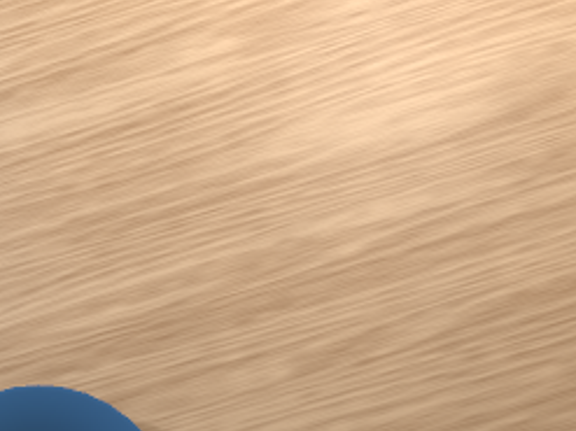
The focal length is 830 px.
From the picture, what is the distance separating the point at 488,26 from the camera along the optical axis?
0.54 metres

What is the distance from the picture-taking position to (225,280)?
498 mm

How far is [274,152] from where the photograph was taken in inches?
20.50

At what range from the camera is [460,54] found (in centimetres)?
53.5

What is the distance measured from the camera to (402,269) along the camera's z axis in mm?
496

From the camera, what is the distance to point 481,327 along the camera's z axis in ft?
1.59

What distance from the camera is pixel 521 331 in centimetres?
48.2
